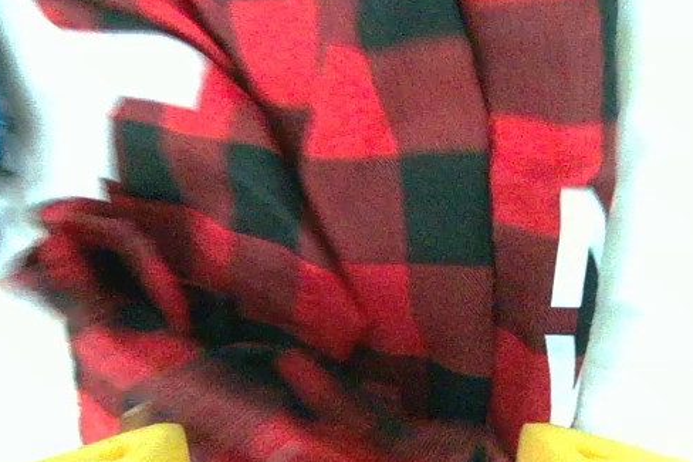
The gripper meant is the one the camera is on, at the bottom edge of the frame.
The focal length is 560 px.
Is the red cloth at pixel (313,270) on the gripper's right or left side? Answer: left
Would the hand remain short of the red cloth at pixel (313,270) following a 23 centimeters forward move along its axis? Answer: no
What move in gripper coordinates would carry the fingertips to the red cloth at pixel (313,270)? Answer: left 1.4 centimeters / down 2.9 centimeters / forward 11.5 centimeters
